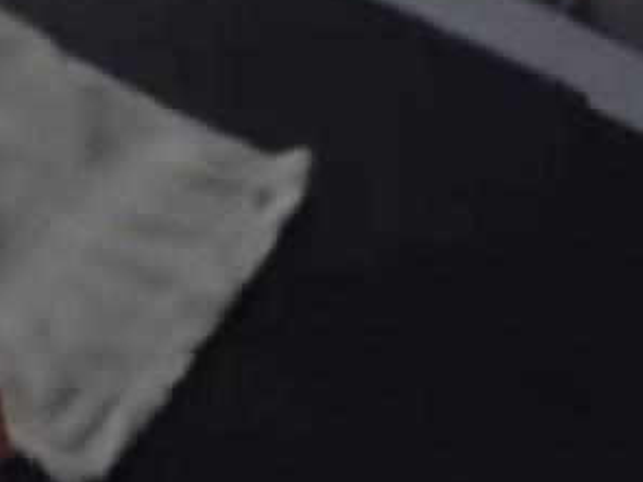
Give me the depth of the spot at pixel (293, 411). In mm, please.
About 456 millimetres.
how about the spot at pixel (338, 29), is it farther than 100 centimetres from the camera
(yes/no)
no
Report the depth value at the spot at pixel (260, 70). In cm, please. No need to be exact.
Maybe 71 centimetres.
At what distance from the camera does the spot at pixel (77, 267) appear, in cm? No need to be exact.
Estimated at 47 centimetres.
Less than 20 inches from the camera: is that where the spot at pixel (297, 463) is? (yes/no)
yes
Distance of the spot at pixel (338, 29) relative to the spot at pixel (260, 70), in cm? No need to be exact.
Estimated: 13 centimetres.
